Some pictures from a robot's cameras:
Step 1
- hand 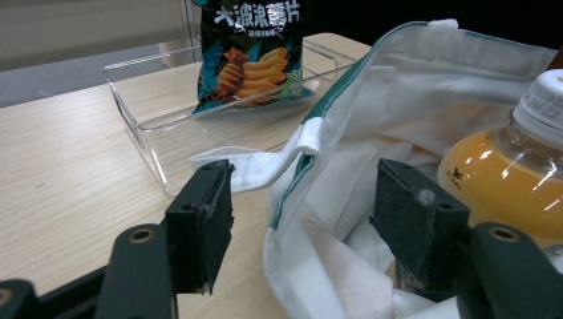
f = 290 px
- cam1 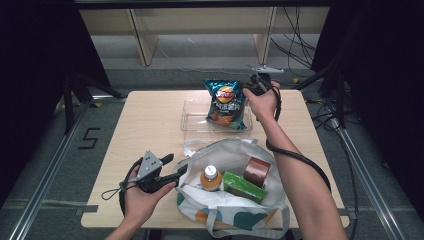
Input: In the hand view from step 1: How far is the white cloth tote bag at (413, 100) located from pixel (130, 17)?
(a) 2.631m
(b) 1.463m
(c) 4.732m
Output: (b) 1.463m
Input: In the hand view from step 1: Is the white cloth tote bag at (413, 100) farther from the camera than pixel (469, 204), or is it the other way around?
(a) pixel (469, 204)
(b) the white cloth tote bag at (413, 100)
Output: (b) the white cloth tote bag at (413, 100)
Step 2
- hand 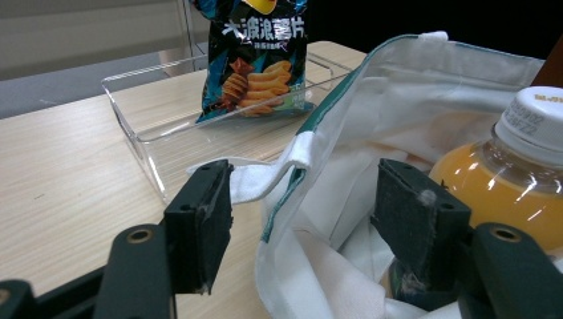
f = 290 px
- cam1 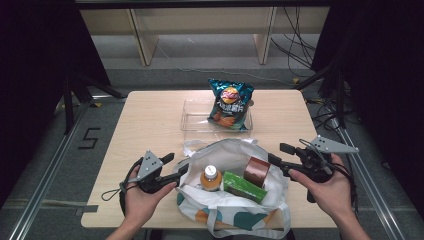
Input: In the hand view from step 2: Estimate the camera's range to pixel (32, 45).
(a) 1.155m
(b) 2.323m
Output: (a) 1.155m
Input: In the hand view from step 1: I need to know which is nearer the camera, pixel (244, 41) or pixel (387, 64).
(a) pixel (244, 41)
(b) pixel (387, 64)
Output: (b) pixel (387, 64)
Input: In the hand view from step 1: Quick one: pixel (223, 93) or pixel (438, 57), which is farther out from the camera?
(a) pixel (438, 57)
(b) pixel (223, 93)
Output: (b) pixel (223, 93)
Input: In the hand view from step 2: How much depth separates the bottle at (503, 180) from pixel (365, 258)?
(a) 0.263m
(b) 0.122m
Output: (b) 0.122m
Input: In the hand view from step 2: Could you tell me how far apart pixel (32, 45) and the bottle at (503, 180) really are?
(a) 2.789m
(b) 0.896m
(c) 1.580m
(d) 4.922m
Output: (c) 1.580m
